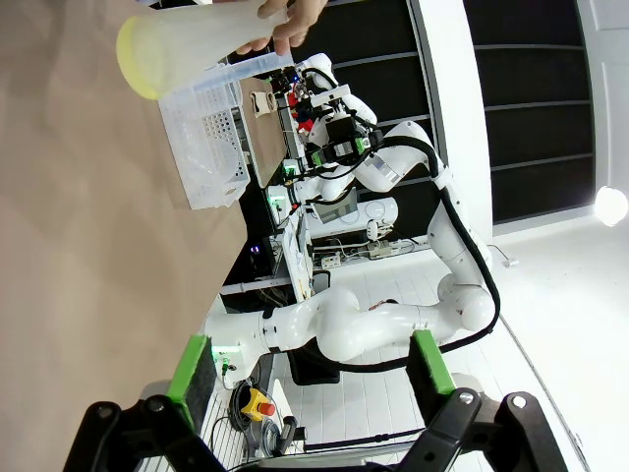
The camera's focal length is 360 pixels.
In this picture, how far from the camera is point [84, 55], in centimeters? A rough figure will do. Maybe 35 centimeters.
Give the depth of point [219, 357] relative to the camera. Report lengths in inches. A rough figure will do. Estimated at 33 inches.
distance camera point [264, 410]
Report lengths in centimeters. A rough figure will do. 93 centimeters or so.
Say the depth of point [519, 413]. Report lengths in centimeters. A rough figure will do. That's 8 centimeters.
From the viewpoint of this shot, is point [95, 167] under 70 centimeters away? Yes
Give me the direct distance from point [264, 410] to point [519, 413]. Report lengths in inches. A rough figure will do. That's roughly 38 inches.
